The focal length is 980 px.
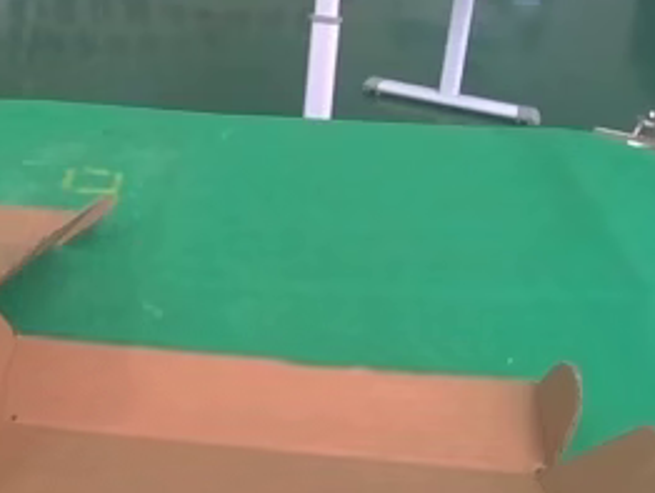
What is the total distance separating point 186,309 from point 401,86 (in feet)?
6.587

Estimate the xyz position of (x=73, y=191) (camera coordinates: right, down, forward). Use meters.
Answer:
(-0.160, -0.035, 0.606)

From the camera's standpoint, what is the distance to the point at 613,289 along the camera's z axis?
556mm

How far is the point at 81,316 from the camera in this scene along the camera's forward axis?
1.576 ft

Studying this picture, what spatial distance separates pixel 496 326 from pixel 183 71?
2272mm

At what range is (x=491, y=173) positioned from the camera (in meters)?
0.680

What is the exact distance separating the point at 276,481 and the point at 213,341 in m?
0.109

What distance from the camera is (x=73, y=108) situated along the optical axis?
28.93 inches

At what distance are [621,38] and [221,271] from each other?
2923mm

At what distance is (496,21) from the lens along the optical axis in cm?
329.2

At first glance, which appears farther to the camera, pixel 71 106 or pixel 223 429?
pixel 71 106

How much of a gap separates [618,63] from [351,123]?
8.073 ft

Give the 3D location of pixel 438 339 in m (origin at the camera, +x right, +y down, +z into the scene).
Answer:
(0.053, 0.046, 0.492)

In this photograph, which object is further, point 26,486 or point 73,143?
point 73,143

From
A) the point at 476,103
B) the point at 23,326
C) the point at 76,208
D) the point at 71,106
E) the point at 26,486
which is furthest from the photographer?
the point at 476,103

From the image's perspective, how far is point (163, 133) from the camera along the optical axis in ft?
2.296

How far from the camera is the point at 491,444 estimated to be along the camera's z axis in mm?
405

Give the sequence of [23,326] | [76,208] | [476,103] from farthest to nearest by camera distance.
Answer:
1. [476,103]
2. [76,208]
3. [23,326]

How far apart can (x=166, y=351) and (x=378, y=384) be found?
0.091 m

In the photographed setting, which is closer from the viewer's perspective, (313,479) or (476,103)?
(313,479)

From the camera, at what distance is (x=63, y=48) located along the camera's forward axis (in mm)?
2773

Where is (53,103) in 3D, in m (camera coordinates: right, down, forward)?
(-0.211, -0.110, 0.739)

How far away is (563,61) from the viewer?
2.981 m
